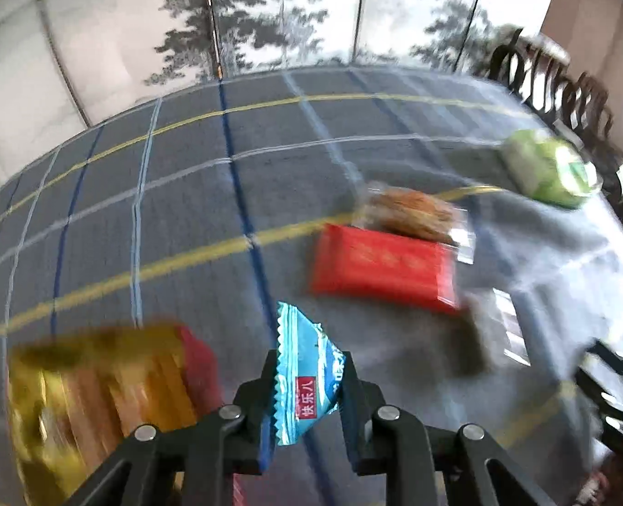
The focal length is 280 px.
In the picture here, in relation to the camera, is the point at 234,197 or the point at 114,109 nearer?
the point at 234,197

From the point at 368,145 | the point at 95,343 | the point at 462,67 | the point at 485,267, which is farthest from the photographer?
the point at 462,67

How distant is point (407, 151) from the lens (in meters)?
0.29

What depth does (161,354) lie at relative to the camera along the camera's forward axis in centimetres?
13.0

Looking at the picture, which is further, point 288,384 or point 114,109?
point 114,109

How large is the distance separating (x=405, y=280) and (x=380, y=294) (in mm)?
21

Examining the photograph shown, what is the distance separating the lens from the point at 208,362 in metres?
0.16

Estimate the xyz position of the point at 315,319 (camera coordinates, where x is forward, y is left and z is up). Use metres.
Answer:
(0.187, -0.003, -0.045)

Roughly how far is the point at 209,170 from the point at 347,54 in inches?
35.69

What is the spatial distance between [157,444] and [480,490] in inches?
3.17

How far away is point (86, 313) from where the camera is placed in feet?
0.59

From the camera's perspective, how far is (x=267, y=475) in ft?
0.43

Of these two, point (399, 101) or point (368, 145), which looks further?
point (399, 101)

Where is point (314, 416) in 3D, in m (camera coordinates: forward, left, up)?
(0.086, -0.001, -0.056)

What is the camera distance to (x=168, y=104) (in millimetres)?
346

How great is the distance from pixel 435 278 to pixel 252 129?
24.9 centimetres

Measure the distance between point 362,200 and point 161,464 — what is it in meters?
0.23

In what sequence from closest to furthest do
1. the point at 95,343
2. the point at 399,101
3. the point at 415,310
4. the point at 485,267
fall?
the point at 95,343 → the point at 415,310 → the point at 485,267 → the point at 399,101

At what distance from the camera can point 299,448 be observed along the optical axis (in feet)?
0.47

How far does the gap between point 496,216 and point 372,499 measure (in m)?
0.27

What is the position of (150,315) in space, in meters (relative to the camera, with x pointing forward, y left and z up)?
(0.183, 0.121, -0.044)

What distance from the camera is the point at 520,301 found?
197 mm

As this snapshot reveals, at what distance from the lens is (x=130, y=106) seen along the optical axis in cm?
68.9
